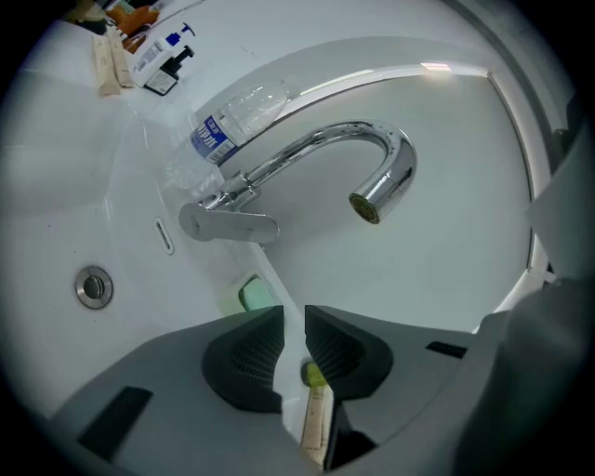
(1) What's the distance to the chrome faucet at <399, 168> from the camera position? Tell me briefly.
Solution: The chrome faucet at <399, 168> sits about 68 mm away.
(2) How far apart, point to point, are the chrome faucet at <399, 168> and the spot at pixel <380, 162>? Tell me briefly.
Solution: Roughly 425 mm.
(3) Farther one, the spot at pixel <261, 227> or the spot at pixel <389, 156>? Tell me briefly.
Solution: I'd go with the spot at pixel <261, 227>.
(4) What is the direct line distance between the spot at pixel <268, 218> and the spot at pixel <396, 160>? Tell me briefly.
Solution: It's about 105 mm.
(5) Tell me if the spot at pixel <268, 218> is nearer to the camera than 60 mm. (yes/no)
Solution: no
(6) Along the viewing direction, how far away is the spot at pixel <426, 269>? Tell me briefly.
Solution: Looks like 423 mm.
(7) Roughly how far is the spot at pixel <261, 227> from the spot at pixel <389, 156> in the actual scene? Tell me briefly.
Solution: I get 113 mm.
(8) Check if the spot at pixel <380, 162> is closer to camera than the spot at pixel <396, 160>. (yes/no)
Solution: no
